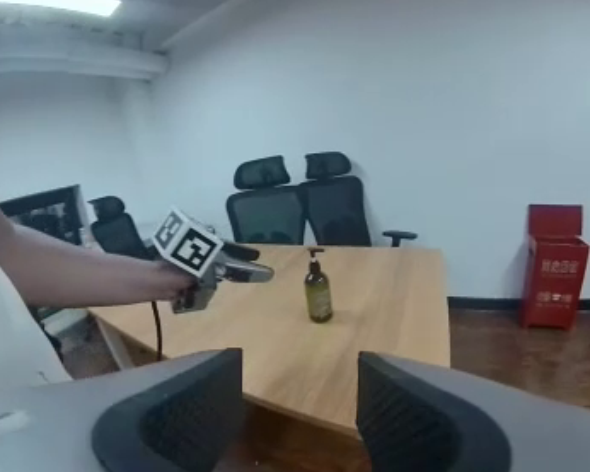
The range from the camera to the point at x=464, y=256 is 130.8 cm.
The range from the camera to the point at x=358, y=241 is 141.6 cm.
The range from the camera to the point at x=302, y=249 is 101.7 cm.
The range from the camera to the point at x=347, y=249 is 93.4 cm.
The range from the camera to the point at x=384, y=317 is 52.7 cm.
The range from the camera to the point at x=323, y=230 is 136.7 cm.
